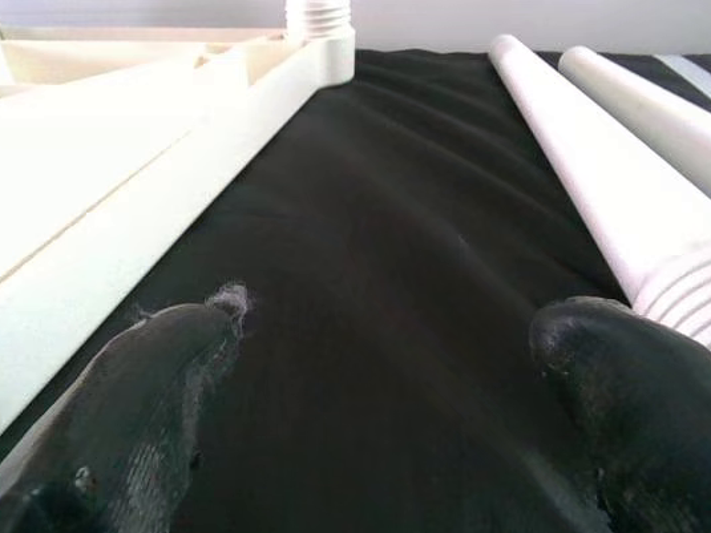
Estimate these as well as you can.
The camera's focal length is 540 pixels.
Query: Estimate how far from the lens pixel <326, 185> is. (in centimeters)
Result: 25.8 cm, roughly.
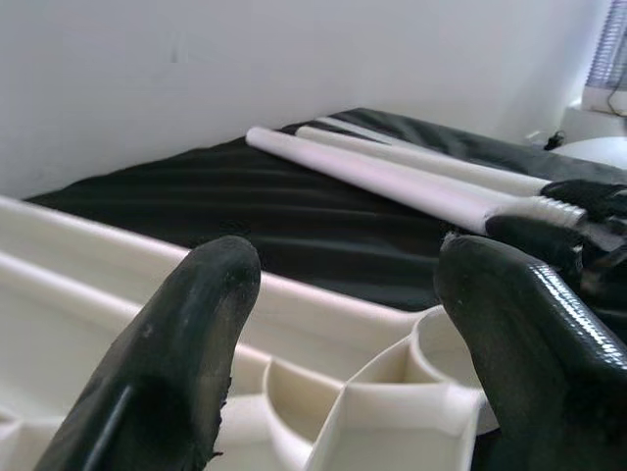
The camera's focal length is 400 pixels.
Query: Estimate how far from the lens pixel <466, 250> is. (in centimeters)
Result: 8.7 cm, roughly.
